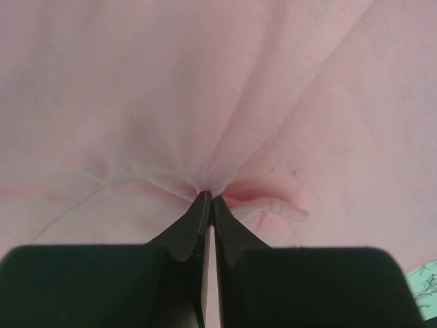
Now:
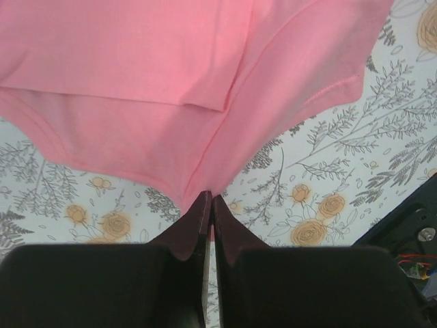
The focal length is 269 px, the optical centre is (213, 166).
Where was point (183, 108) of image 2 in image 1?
hidden
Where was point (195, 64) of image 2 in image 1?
hidden
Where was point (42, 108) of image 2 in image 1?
out of view
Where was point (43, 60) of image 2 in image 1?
out of view
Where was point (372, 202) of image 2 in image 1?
out of view
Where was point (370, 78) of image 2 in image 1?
hidden
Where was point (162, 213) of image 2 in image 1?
out of view
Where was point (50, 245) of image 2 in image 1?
on the gripper
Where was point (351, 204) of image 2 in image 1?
out of view
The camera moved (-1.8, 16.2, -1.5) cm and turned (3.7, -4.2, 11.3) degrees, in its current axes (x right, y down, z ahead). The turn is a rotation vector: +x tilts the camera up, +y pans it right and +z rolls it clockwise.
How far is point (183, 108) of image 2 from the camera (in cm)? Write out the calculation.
In image 1: hidden, so can't triangulate
Estimated depth ≈ 21.8 cm
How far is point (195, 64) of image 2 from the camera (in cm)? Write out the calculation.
In image 1: hidden, so can't triangulate
Estimated depth ≈ 20.3 cm
